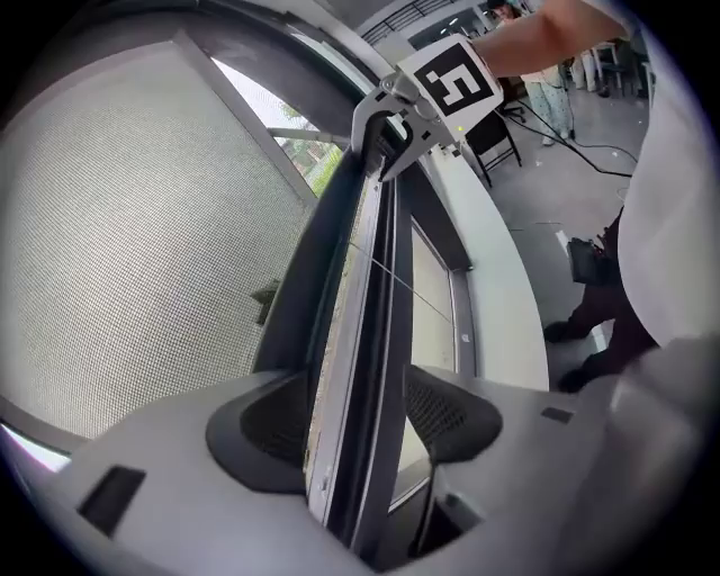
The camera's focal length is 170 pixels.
**Give me the range from the camera to the bar @ (366, 281). (in cm) Number only.**
20.6

**the depth at the spot at (482, 321)? (in cm) Number only.**
67.1

**Checking: how far is the spot at (394, 235) from my camera right now? (in cm) Number only.**
24.2

**what is distance between the bar @ (366, 281) and the spot at (482, 321)
(in cm) Number only.**
74.6

**Estimate how far the spot at (417, 210) lies from the spot at (394, 235) in the physical scene. (in cm) Number only.**
43.4

**Please tell me the depth of the spot at (484, 294) as seen from the camera. (in cm) Number only.**
71.1

